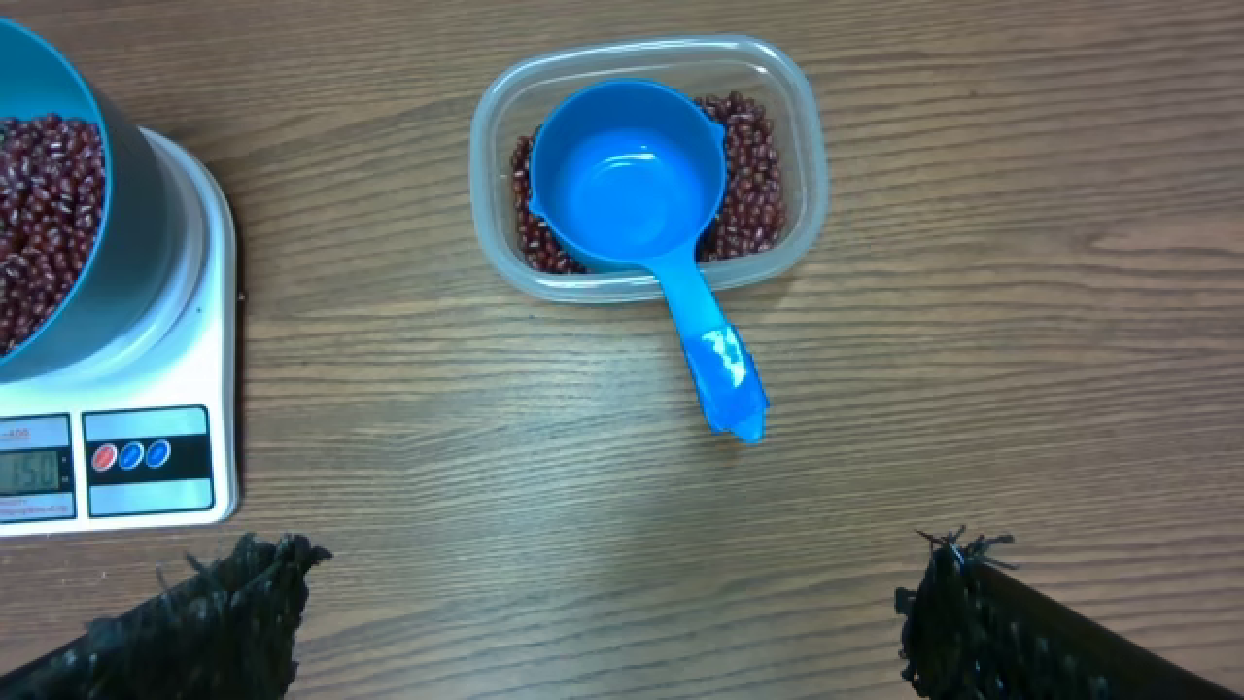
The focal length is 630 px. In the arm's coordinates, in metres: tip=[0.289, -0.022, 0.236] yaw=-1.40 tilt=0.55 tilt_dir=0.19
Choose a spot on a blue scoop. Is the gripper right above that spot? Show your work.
Blue scoop: pixel (628, 154)
Where the gripper would land: (621, 466)
Error right in the image ≈ 0.002 m
Error up in the image ≈ 0.161 m
Image right, in the arm's axes = (cos(yaw), sin(yaw)) = (cos(-1.40), sin(-1.40)) = (0.170, -0.985)
Image up, in the arm's axes = (-sin(yaw), cos(yaw)) = (0.985, 0.170)
Move = error right × image right + error up × image up = 0.002 × (0.170, -0.985) + 0.161 × (0.985, 0.170) = (0.159, 0.025) m
Goal = tip + move = (0.289, -0.022) + (0.159, 0.025) = (0.448, 0.003) m
Length of the move = √(0.159² + 0.025²) = 0.161 m
Lined up (within 0.02 m)? 0.161 ≥ 0.02, so no
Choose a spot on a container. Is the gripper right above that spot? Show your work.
Container: pixel (702, 65)
Where the gripper would land: (621, 466)
Error right in the image ≈ 0.037 m
Error up in the image ≈ 0.193 m
Image right, in the arm's axes = (cos(yaw), sin(yaw)) = (cos(-1.40), sin(-1.40)) = (0.170, -0.985)
Image up, in the arm's axes = (-sin(yaw), cos(yaw)) = (0.985, 0.170)
Move = error right × image right + error up × image up = 0.037 × (0.170, -0.985) + 0.193 × (0.985, 0.170) = (0.196, -0.004) m
Goal = tip + move = (0.289, -0.022) + (0.196, -0.004) = (0.485, -0.026) m
Length of the move = √(0.196² + (-0.004)²) = 0.196 m
Lined up (within 0.02 m)? 0.196 ≥ 0.02, so no
